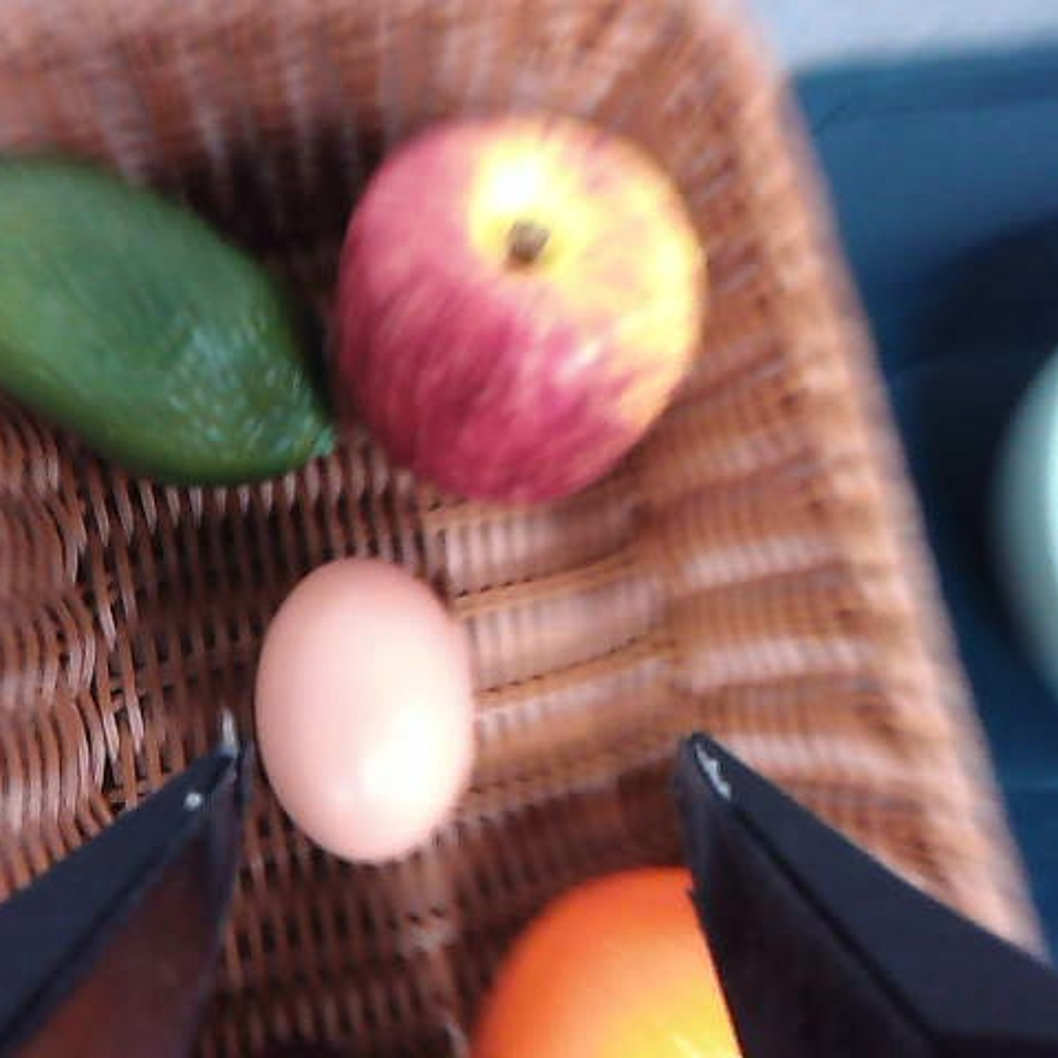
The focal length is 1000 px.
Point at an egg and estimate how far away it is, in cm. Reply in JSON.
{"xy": [364, 704], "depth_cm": 19.3}
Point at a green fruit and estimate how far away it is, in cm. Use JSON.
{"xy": [89, 296], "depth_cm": 18.0}
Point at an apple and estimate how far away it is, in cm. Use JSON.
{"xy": [521, 276], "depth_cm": 17.4}
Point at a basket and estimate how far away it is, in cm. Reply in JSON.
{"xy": [31, 622], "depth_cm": 20.8}
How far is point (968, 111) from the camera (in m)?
0.279
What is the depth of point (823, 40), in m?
0.280
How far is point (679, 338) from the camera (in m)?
0.187
